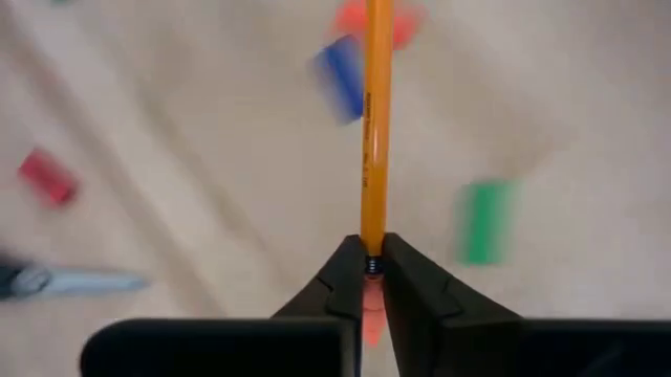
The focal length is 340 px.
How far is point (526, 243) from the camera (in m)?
0.206
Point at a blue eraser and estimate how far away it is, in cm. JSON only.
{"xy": [339, 59], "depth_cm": 22.6}
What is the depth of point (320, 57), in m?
0.228
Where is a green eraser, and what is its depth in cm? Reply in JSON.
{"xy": [485, 204], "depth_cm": 21.0}
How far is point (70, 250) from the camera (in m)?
0.239
